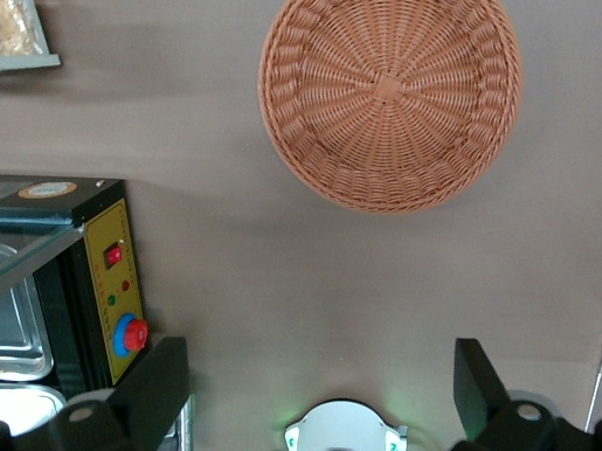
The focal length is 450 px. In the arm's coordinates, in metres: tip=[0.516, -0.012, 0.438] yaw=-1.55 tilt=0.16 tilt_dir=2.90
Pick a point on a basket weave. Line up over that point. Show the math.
Basket weave: pixel (391, 71)
Spot straight below the gripper: (360, 135)
Error right in the picture ≈ 0.037 m
Error up in the picture ≈ 0.076 m
Picture right, in the arm's axes = (cos(yaw), sin(yaw)) = (cos(-1.55), sin(-1.55)) = (0.021, -1.000)
Picture up, in the arm's axes = (-sin(yaw), cos(yaw)) = (1.000, 0.021)
Move = error right * picture right + error up * picture up = 0.037 * (0.021, -1.000) + 0.076 * (1.000, 0.021) = (0.077, -0.035) m
New position = tip + move = (0.516, -0.012) + (0.077, -0.035) = (0.593, -0.047) m
Length of the move = sqrt(0.077^2 + (-0.035)^2) = 0.085 m
Lined up already (within 0.02 m)? 0.085 >= 0.02, so no
